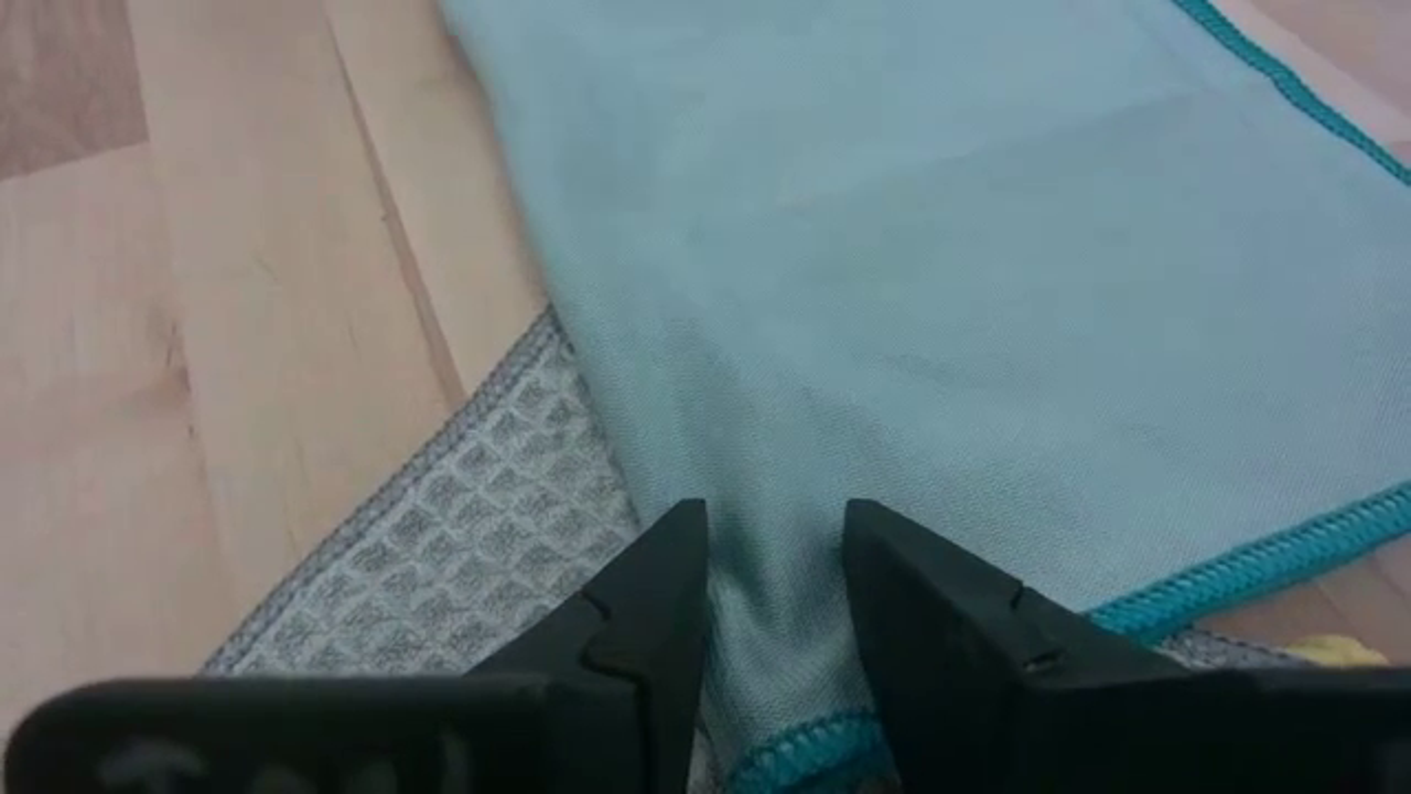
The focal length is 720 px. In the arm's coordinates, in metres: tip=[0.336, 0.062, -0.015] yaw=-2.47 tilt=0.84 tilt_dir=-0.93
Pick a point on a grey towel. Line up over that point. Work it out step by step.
Grey towel: at (442, 561)
Spot straight below the gripper: (779, 523)
Error right in the picture ≈ -0.051 m
Error up in the picture ≈ -0.006 m
Picture right, in the arm's axes = (cos(yaw), sin(yaw)) = (cos(-2.47), sin(-2.47)) = (-0.783, -0.622)
Picture up, in the arm's axes = (-sin(yaw), cos(yaw)) = (0.622, -0.783)
Move = error right × picture right + error up × picture up = -0.051 × (-0.783, -0.622) + (-0.006) × (0.622, -0.783) = (0.036, 0.036) m
New position = tip + move = (0.336, 0.062) + (0.036, 0.036) = (0.372, 0.098) m
Length of the move = √(0.036² + 0.036²) = 0.051 m
Lined up before the move (within 0.02 m)? 0.051 ≥ 0.02, so no
